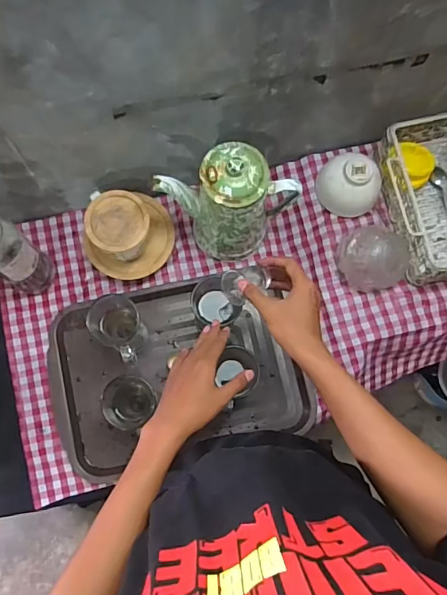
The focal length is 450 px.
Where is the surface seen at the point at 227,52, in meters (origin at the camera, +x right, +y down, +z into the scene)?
(0.004, -0.288, 0.561)

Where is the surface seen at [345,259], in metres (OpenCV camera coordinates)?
(0.202, -0.059, 0.751)

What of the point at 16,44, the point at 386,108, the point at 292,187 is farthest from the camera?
the point at 386,108

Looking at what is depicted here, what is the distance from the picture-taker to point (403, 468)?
0.42 meters

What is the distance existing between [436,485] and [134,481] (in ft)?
0.94

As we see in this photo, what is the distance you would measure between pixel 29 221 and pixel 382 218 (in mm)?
633

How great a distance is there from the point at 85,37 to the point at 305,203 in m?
0.45

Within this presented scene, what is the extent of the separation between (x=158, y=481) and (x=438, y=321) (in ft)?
1.82

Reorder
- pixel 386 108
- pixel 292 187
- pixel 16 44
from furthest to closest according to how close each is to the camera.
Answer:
pixel 386 108
pixel 292 187
pixel 16 44

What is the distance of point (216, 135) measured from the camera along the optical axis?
0.70m

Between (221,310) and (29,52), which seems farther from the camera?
(221,310)

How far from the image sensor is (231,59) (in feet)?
1.88

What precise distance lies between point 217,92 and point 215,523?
0.53 meters

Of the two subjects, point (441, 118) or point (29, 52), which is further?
point (441, 118)

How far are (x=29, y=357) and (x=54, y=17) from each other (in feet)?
1.68

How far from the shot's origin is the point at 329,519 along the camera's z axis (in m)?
0.32

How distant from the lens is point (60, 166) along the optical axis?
696 mm

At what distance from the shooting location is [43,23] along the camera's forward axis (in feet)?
1.53

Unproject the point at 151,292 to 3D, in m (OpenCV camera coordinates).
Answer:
(-0.127, -0.004, 0.786)

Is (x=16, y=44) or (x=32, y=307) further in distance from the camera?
(x=32, y=307)

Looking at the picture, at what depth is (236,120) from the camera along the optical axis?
0.69m

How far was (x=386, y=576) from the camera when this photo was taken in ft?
0.80

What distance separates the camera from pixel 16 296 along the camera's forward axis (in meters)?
0.78
